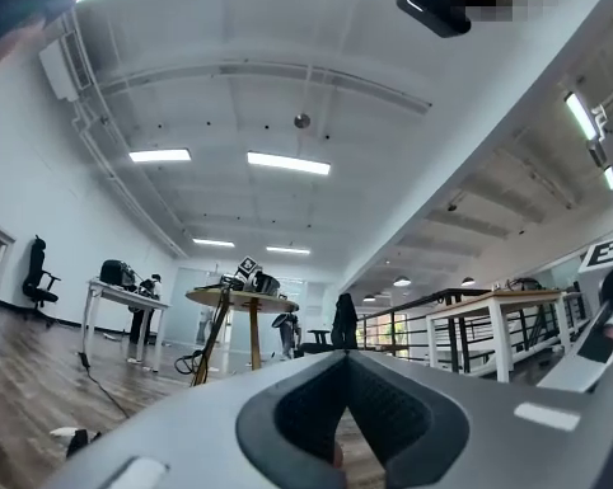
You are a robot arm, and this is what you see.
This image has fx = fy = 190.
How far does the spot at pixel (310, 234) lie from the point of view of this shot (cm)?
I'd estimate 1727.8 cm.

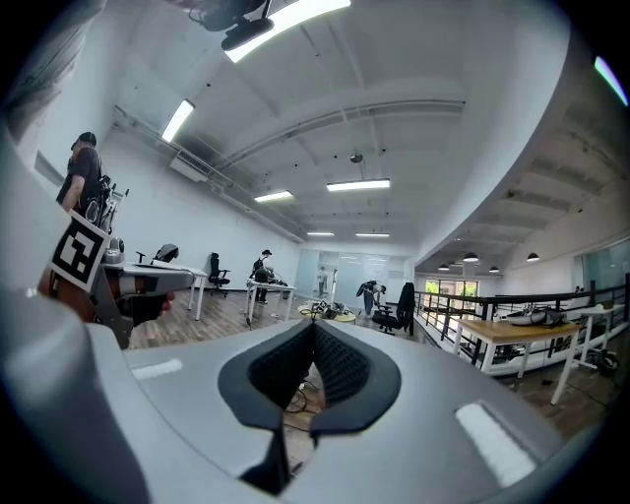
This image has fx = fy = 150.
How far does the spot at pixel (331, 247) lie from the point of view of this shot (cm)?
I'd estimate 1865.2 cm.

